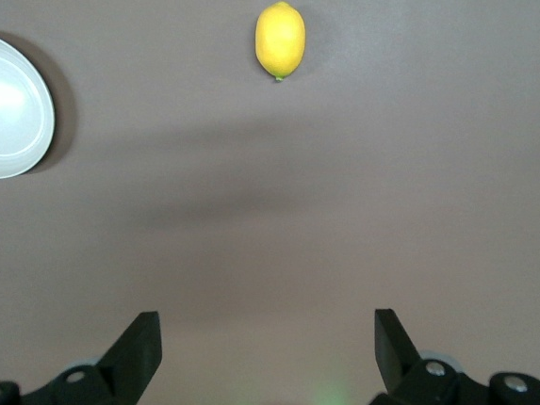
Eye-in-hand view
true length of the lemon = 9.2 centimeters
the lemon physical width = 6.0 centimeters
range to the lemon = 42.8 centimeters
